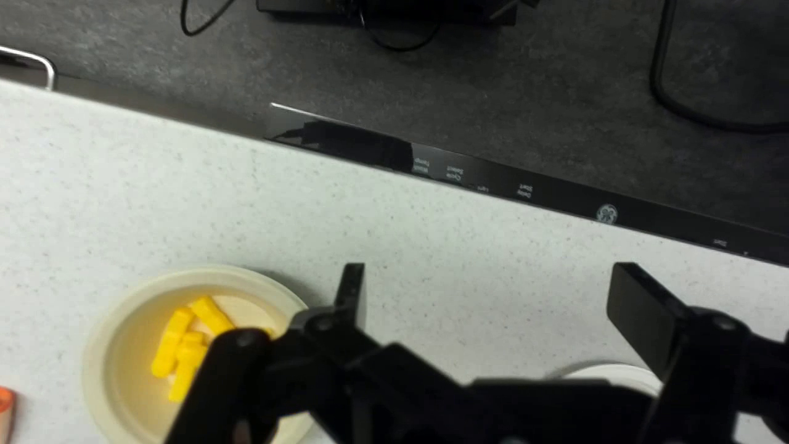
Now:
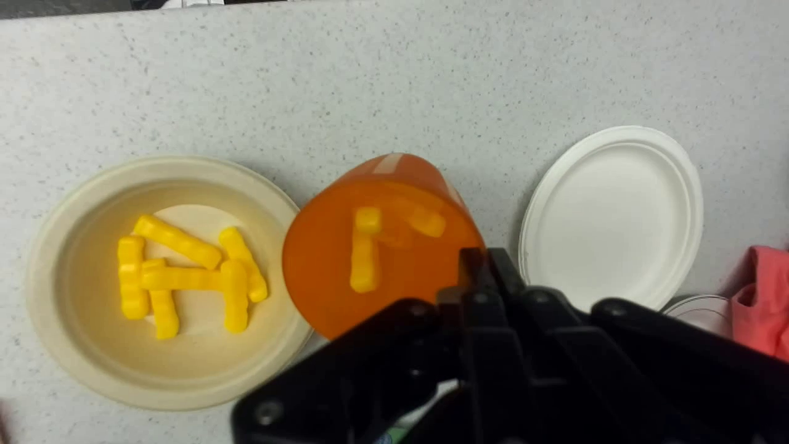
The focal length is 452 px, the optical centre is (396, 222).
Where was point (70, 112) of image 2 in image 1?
[186, 200]
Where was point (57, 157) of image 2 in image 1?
[160, 229]
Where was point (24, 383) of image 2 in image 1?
[48, 391]
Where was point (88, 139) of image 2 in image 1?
[190, 224]
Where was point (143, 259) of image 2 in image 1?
[187, 330]
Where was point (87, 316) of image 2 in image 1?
[124, 365]
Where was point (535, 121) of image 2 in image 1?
[560, 331]
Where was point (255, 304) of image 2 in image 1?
hidden
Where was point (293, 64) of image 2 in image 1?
[374, 221]
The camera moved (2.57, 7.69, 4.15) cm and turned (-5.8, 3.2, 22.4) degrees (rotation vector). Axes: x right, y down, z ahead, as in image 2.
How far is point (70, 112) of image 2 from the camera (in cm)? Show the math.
Same point in image 1: (186, 200)
Lens distortion: small
With the camera's turn undone = (186, 200) rotated by (5.8, -3.2, -22.4) degrees = (154, 243)
Disparity in y = 243 − 112 = 131 px
Pixels from centre = 243 − 222 = 21 px
Depth = (focal length × move down − pixels from centre × move ahead) / disparity = (452 × 7.69 − 21 × 4.15) / 131 = (3475.88 − 87.15) / 131 = 3388.73 / 131 = 25.9 cm
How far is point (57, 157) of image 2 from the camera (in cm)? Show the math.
Same point in image 1: (160, 229)
Lens distortion: small
With the camera's turn undone = (160, 229) rotated by (5.8, -3.2, -22.4) degrees = (142, 281)
Disparity in y = 281 − 157 = 124 px
Pixels from centre = 281 − 222 = 59 px
Depth = (focal length × move down − pixels from centre × move ahead) / disparity = (452 × 7.69 − 59 × 4.15) / 124 = (3475.88 − 244.85) / 124 = 3231.03 / 124 = 26.1 cm
